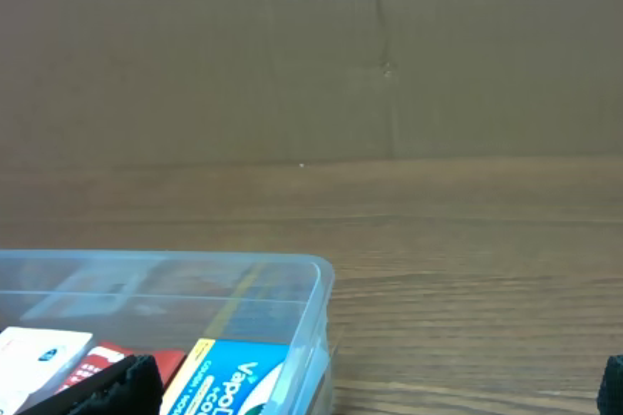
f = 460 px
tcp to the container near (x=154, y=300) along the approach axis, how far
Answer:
Roughly 7.3 inches
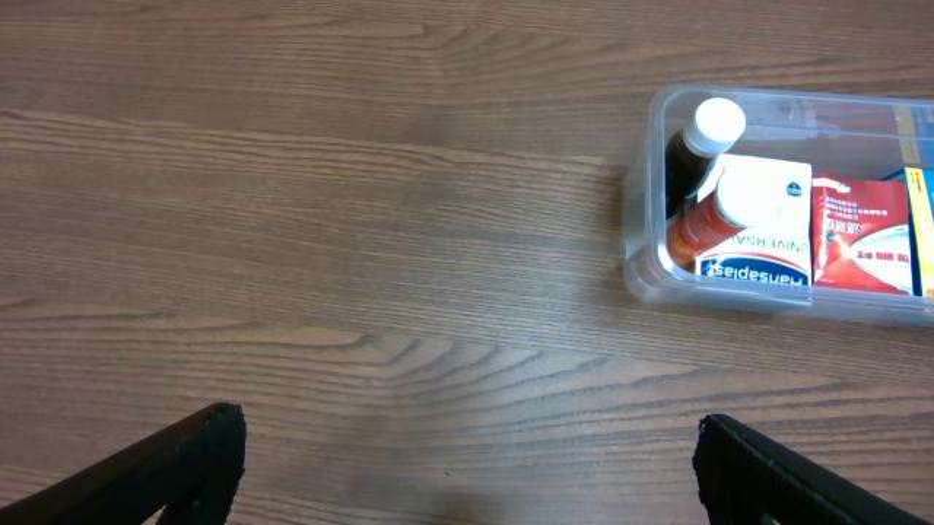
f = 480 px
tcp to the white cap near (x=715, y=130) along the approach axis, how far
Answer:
Roughly 8.3 inches
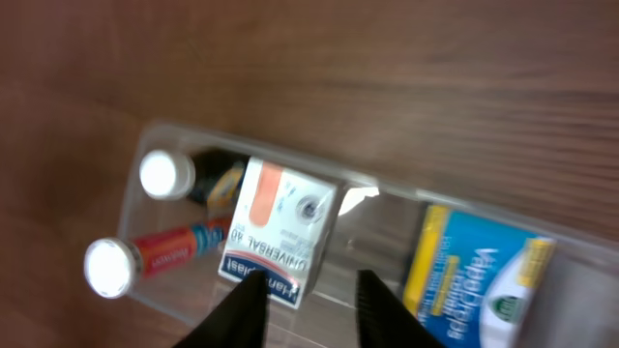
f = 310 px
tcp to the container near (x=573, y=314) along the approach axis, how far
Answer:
Roughly 4.1 inches
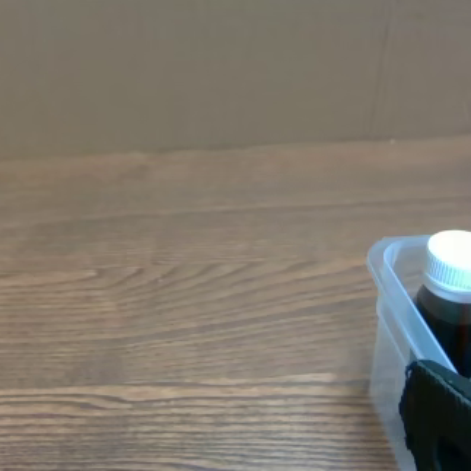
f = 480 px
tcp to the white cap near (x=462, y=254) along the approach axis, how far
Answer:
Roughly 4.2 inches
